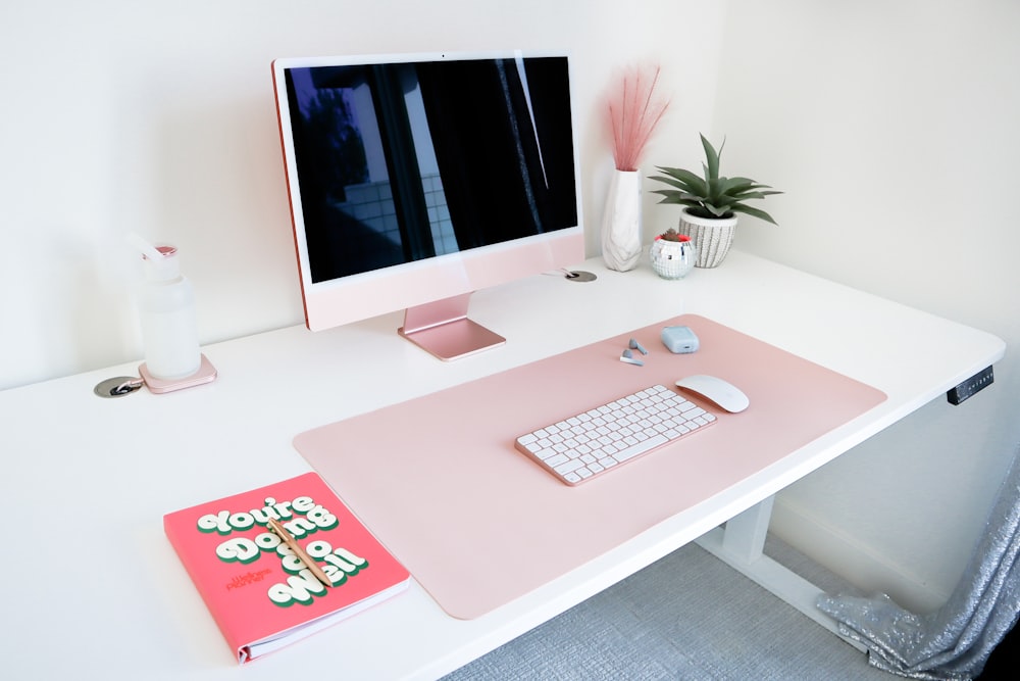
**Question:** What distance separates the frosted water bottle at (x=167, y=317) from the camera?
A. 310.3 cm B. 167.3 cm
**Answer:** B

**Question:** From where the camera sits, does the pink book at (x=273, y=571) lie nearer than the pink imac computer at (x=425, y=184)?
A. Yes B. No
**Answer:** A

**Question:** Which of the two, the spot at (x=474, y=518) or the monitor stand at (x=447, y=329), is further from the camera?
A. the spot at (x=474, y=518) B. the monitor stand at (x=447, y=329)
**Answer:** B

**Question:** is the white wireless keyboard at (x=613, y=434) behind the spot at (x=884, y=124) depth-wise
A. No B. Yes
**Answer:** A

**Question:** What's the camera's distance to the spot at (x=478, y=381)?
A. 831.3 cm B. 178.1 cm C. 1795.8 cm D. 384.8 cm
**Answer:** B

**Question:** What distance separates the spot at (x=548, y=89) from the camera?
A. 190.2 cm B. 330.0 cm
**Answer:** A

